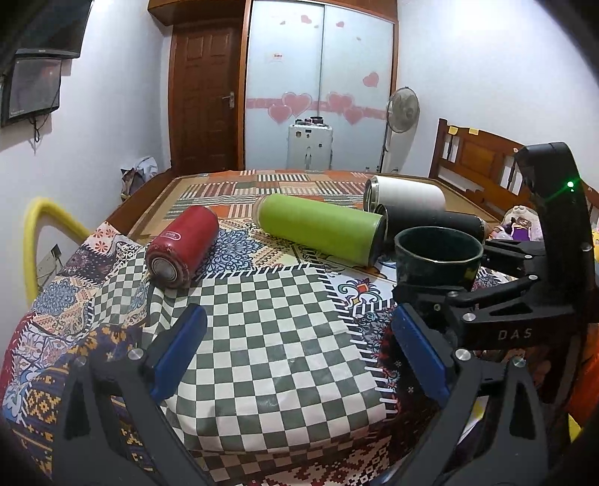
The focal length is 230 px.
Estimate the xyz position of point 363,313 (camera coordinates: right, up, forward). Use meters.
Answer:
(0.062, -0.072, 0.212)

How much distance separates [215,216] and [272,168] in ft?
6.632

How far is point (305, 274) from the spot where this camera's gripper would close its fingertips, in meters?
0.134

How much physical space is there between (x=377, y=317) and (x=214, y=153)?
280.5 centimetres

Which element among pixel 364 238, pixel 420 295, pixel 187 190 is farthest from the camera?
pixel 187 190

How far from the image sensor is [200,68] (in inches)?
76.00

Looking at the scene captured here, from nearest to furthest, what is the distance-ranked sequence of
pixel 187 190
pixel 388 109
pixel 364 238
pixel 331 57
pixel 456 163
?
pixel 364 238
pixel 187 190
pixel 456 163
pixel 388 109
pixel 331 57

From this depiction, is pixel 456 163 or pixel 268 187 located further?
pixel 456 163

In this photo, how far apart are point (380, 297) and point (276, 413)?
0.526 feet

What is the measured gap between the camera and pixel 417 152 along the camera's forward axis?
181.7 centimetres

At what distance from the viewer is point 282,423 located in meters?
0.118

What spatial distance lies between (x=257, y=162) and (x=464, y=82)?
2000mm

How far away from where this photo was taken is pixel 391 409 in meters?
0.128

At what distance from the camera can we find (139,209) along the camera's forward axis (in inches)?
29.72

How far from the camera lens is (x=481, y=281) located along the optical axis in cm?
25.2

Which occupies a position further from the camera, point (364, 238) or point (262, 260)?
point (262, 260)

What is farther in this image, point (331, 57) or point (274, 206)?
point (331, 57)

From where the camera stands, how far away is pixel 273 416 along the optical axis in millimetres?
121

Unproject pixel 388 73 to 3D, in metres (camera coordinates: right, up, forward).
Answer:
(0.926, 1.762, 1.817)

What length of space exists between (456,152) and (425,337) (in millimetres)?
1801

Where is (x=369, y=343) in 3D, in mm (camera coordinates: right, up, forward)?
(61, -90, 180)

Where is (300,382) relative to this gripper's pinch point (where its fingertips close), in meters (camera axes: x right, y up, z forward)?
(0.001, -0.070, 0.017)

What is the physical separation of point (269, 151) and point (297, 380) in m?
2.200

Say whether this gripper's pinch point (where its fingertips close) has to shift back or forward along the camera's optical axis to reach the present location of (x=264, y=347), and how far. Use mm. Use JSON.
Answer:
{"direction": "forward", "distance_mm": 44}

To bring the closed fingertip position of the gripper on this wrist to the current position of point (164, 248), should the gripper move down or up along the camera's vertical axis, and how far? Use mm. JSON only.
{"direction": "up", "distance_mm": 27}

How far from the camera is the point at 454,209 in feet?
3.453

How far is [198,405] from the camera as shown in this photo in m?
0.120
